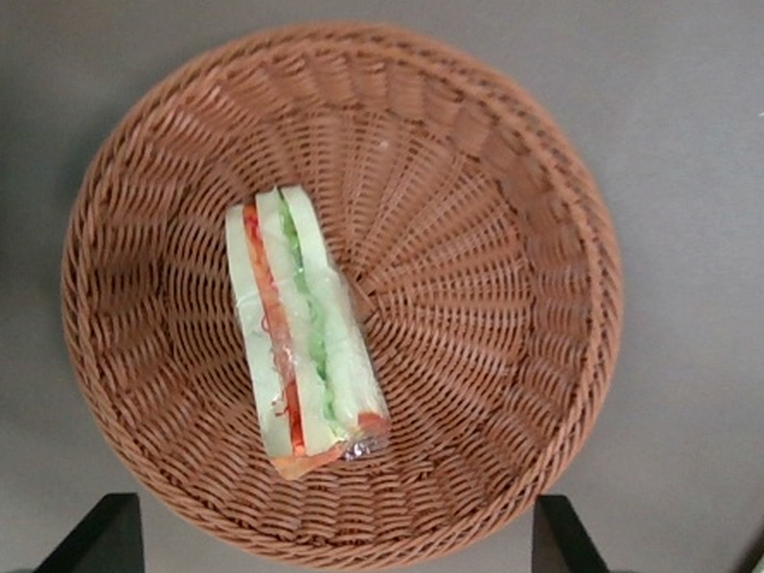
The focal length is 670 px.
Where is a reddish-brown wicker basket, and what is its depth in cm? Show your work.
Position in the image: (492, 214)
Endpoints: (62, 296), (620, 296)
Span in the image = 620 − 62 = 558 px
Actual span ≈ 28.9 cm
Depth = focal length × actual span ÷ span in the image = 670 × 28.9 ÷ 558 = 34.7 cm
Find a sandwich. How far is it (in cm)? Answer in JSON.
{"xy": [301, 336], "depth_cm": 31.0}
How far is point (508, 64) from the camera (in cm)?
36.7
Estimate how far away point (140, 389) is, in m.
0.382
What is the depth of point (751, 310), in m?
0.388
